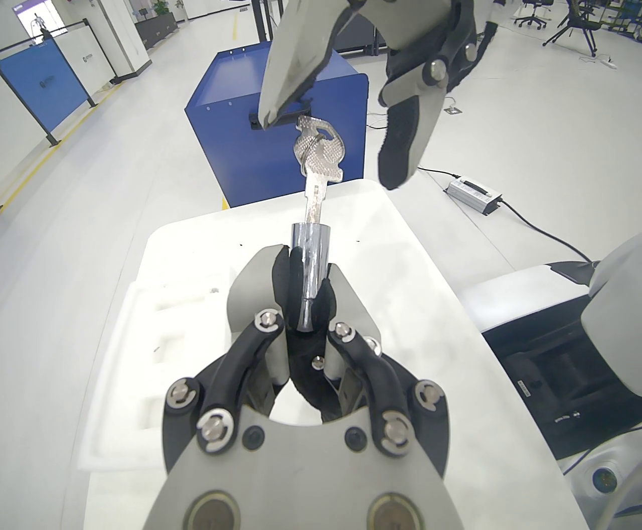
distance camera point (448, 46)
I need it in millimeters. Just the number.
97
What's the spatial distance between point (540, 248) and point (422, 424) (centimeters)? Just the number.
153.0
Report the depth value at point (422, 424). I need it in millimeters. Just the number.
64
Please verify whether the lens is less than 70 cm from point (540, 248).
No
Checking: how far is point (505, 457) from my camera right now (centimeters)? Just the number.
25.9
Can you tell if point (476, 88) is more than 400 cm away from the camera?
No
